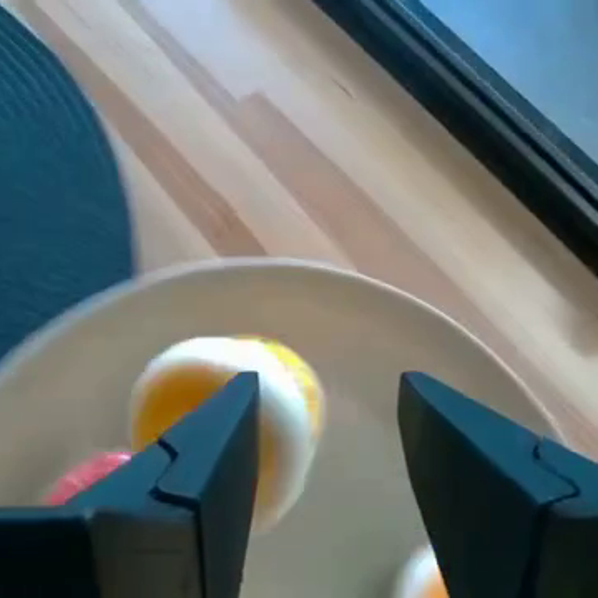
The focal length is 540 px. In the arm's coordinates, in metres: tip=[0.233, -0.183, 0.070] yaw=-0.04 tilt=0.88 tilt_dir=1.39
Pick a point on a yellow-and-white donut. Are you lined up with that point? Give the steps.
Yellow-and-white donut: pixel (273, 399)
Spot straight below the gripper: (304, 438)
Error right in the image ≈ -0.008 m
Error up in the image ≈ 0.008 m
Image right, in the arm's axes = (cos(yaw), sin(yaw)) = (cos(-0.04), sin(-0.04)) = (0.999, -0.040)
Image up, in the arm's axes = (-sin(yaw), cos(yaw)) = (0.040, 0.999)
Move = error right × image right + error up × image up = -0.008 × (0.999, -0.040) + 0.008 × (0.040, 0.999) = (-0.008, 0.008) m
Goal = tip + move = (0.233, -0.183) + (-0.008, 0.008) = (0.225, -0.175) m
Length of the move = √((-0.008)² + 0.008²) = 0.011 m
Lined up (within 0.02 m)? 0.011 < 0.02, so yes
